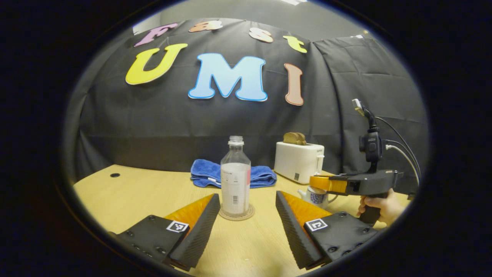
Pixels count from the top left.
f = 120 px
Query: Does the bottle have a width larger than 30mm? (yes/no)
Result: Yes.
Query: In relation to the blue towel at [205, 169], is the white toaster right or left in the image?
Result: Right.
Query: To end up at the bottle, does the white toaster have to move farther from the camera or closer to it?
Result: Closer.
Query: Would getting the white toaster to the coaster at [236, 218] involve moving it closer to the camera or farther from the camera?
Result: Closer.
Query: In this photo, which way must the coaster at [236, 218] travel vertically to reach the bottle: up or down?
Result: Up.
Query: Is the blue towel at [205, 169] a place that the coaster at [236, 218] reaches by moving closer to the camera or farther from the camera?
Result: Farther.
